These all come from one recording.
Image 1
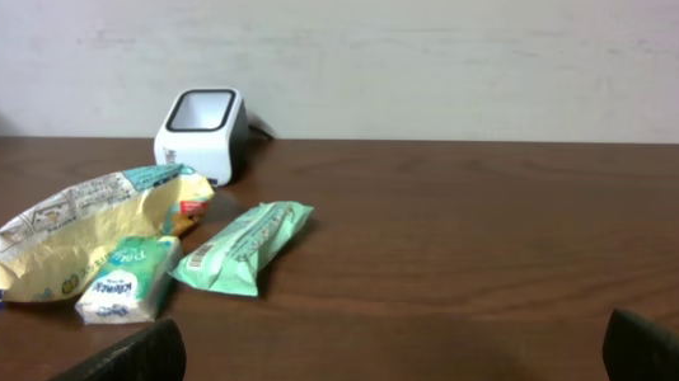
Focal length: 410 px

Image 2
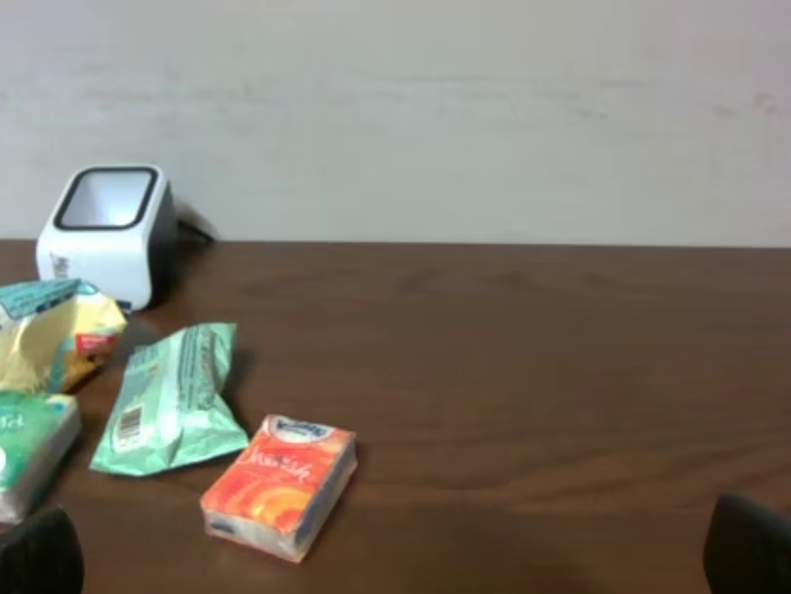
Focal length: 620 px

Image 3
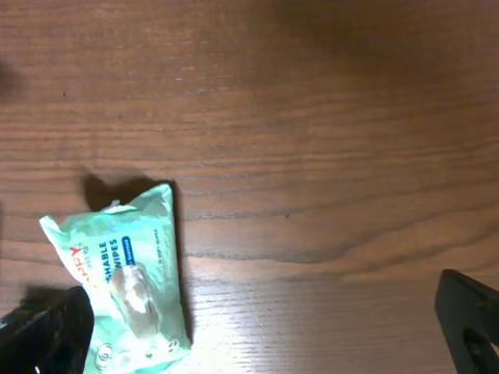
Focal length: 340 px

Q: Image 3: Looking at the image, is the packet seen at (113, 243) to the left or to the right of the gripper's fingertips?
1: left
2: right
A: 1
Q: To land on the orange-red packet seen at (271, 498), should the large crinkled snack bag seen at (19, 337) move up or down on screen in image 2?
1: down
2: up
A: 1
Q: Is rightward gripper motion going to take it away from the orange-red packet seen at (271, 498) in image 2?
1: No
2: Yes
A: 2
